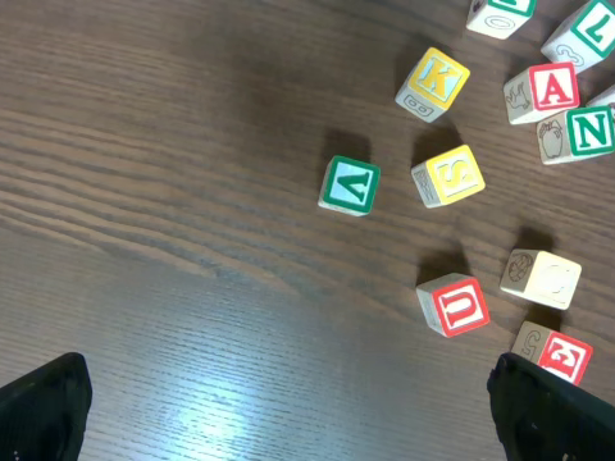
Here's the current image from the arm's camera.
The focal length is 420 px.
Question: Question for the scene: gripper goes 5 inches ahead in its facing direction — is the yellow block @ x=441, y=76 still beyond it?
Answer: yes

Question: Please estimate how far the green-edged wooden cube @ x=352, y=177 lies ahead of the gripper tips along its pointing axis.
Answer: roughly 6.9 inches

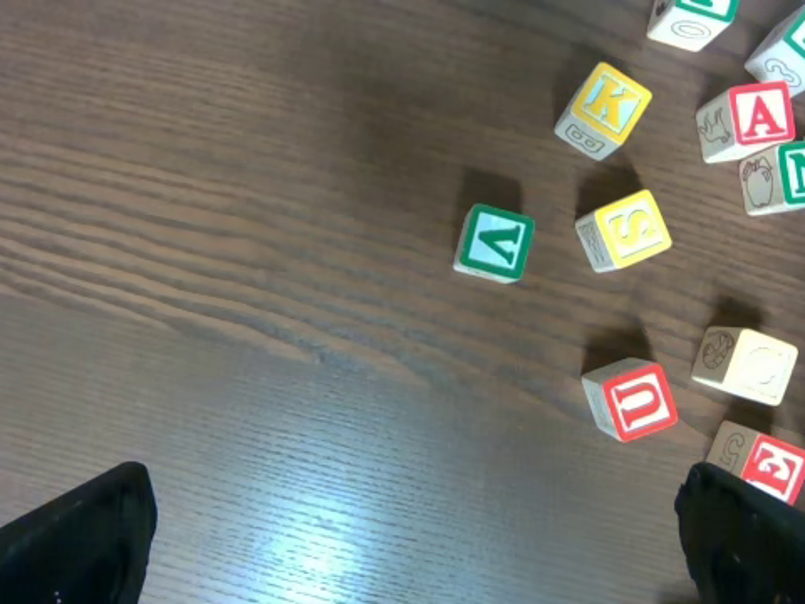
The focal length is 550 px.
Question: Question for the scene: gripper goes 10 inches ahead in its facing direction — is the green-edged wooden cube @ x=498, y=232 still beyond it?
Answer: no

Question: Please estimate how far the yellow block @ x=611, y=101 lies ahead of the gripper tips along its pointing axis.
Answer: roughly 8.1 inches

